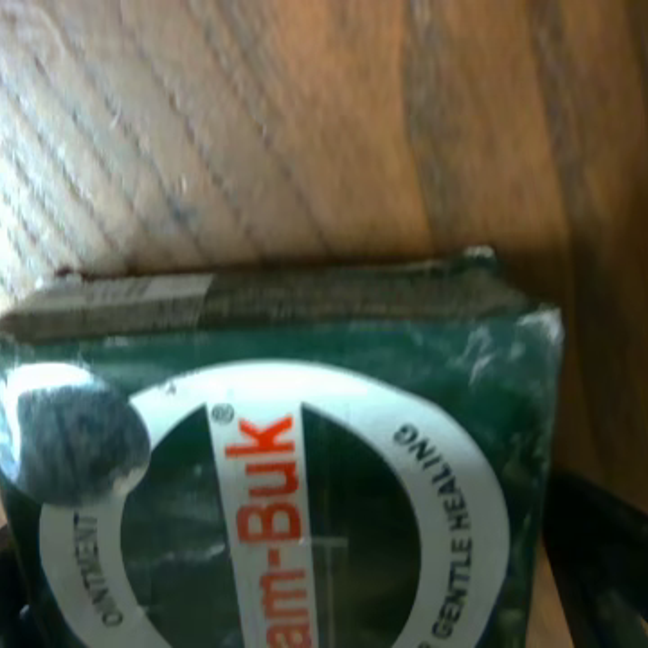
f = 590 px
What's the depth to the teal packet? Round it. Don't use digits.
=> six centimetres
Move the jaws to point at the teal packet: how far each way? Round it. Don't use digits.
=> left zero centimetres, then up three centimetres
